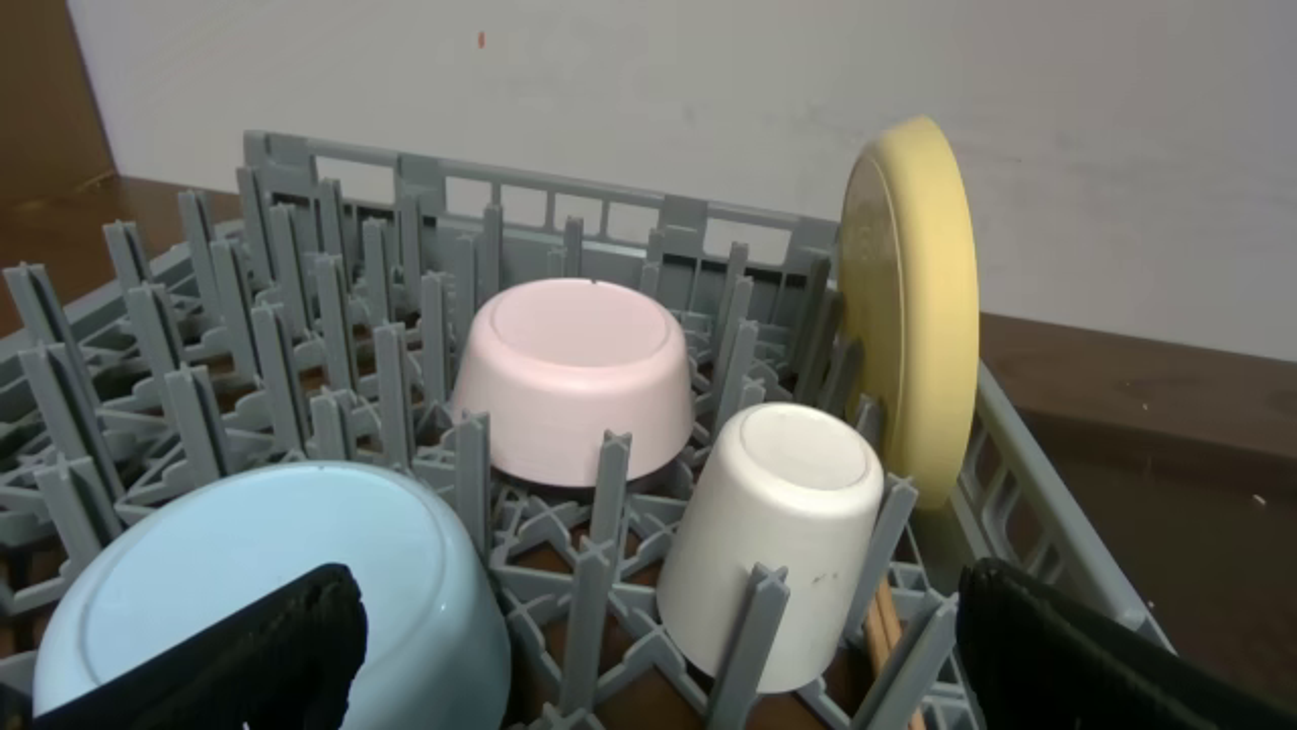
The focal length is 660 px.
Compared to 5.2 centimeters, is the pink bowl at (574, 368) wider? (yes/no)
Yes
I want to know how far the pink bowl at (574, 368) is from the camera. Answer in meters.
The depth is 0.291 meters.
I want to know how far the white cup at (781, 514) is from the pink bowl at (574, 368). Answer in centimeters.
It's about 11.8 centimeters.
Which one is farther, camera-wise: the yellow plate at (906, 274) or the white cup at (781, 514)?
The yellow plate, it's more distant.
